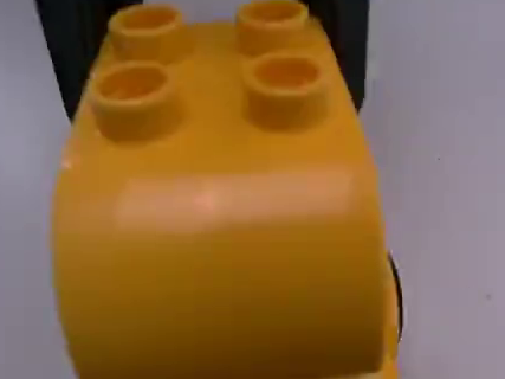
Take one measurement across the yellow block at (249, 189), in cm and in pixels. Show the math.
True span ≈ 3.2 cm
Edge pixels: (54, 211), (376, 175)
Apparent span = √((376 - 54)² + (211 - 175)²) = 324 px
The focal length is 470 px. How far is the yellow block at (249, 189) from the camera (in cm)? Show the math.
Distance = focal length · true span / apparent span = 470 · 3.2 / 324 = 4.6 cm
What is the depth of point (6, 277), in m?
0.138
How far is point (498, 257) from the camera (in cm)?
14.8
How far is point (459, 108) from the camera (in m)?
0.206
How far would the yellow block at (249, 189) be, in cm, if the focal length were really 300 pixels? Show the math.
Distance = focal length · true span / apparent span = 300 · 3.2 / 324 = 3.0 cm
